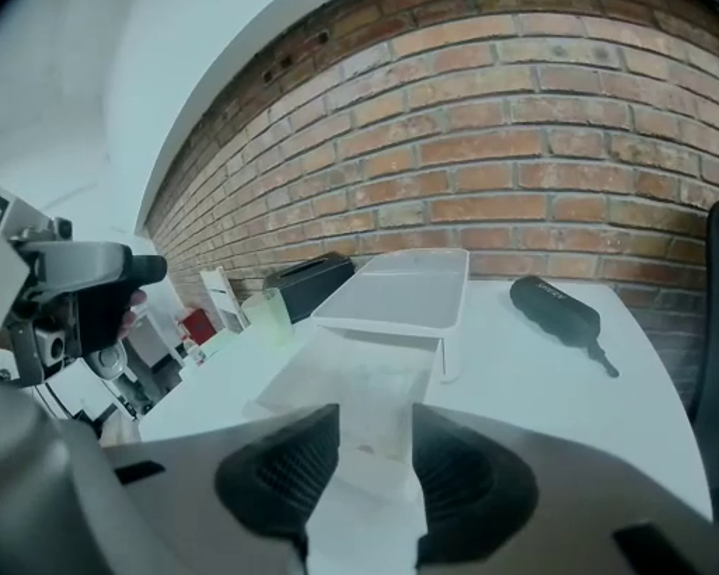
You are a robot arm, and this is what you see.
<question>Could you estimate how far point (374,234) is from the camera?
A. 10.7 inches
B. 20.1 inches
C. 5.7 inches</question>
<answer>B</answer>
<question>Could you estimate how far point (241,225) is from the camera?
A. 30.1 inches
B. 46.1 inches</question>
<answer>A</answer>
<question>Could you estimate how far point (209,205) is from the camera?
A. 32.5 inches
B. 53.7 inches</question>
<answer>A</answer>
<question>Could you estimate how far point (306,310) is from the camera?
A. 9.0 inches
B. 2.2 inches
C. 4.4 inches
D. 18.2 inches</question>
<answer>D</answer>
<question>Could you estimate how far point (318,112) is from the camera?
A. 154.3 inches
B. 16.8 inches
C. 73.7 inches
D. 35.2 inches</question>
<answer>B</answer>
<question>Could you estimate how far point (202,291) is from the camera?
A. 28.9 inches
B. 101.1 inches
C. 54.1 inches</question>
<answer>C</answer>
